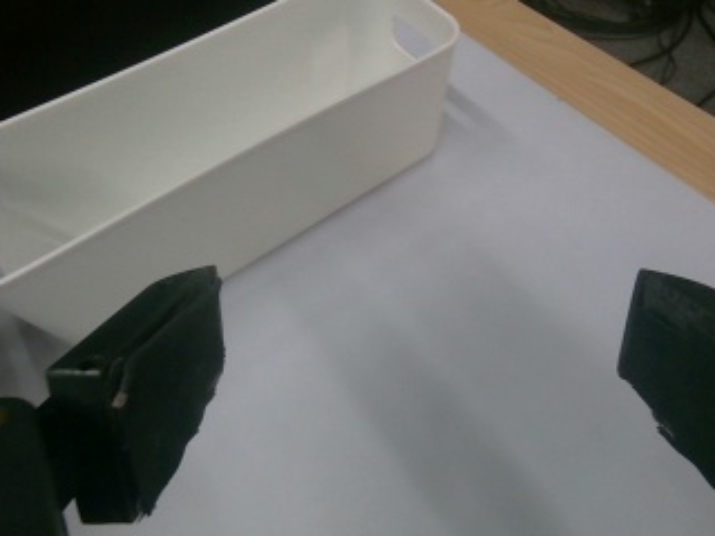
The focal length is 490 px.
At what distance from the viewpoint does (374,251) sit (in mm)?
308

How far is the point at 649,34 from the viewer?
53.03 inches

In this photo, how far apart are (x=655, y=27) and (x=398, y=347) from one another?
5.097ft

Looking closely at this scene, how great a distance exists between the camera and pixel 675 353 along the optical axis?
7.6cm

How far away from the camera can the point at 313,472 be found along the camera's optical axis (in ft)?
0.801

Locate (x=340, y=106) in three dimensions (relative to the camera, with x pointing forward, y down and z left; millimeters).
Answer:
(246, -82, 8)

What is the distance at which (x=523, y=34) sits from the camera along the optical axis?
0.441 metres

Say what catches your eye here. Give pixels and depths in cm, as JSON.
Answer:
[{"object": "bin", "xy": [235, 168], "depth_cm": 23.4}, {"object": "strip", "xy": [682, 123], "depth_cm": 37.0}]

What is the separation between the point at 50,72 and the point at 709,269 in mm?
1232

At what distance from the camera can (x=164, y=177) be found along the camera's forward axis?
1.071 ft

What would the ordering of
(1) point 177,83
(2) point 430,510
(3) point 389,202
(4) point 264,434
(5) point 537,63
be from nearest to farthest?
(2) point 430,510 < (4) point 264,434 < (1) point 177,83 < (3) point 389,202 < (5) point 537,63

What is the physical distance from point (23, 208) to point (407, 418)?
250 mm

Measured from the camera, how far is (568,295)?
0.928ft

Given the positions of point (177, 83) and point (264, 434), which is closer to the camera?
point (264, 434)

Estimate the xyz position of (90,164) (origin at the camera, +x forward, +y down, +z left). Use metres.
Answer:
(0.290, -0.061, 0.157)

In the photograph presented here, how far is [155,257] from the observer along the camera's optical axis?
24.5 centimetres

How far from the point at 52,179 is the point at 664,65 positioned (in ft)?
4.939

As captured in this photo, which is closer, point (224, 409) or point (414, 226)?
point (224, 409)
